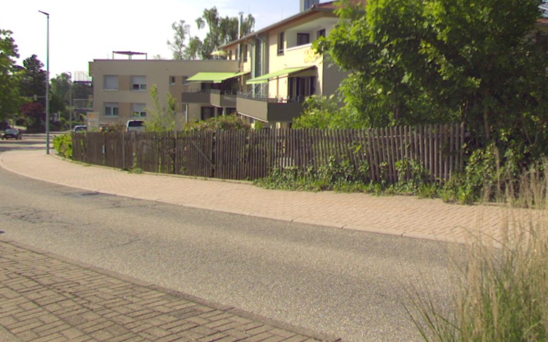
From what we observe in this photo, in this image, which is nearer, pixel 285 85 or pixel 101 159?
pixel 101 159

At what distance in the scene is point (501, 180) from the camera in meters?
8.69

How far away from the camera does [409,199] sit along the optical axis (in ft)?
31.7

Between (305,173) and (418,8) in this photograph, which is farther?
(305,173)

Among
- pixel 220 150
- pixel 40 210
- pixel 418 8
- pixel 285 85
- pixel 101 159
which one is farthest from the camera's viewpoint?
pixel 285 85

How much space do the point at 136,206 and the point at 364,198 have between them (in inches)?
170

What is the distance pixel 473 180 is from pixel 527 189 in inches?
33.6

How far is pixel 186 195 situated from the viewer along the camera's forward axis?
12280mm

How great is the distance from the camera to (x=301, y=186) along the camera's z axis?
471 inches

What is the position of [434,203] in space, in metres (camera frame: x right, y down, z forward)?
(2.63, 0.52, 9.19)

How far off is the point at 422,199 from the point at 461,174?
78 centimetres

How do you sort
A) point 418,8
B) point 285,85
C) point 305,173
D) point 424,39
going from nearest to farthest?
point 418,8
point 424,39
point 305,173
point 285,85

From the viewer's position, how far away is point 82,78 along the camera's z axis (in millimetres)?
67558

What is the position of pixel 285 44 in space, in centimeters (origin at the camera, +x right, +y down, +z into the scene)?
(83, -842, 3860)

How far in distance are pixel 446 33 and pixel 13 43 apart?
65692 millimetres

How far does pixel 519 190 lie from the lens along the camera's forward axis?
8.89 m

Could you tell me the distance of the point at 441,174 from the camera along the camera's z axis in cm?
966

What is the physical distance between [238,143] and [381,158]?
433 cm

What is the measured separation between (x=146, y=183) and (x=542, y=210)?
10.1 m

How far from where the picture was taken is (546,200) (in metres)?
8.28

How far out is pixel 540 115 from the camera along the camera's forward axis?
27.6 feet

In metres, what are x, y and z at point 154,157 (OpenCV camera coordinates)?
(-3.47, -0.42, 17.28)

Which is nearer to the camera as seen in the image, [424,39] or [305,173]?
[424,39]
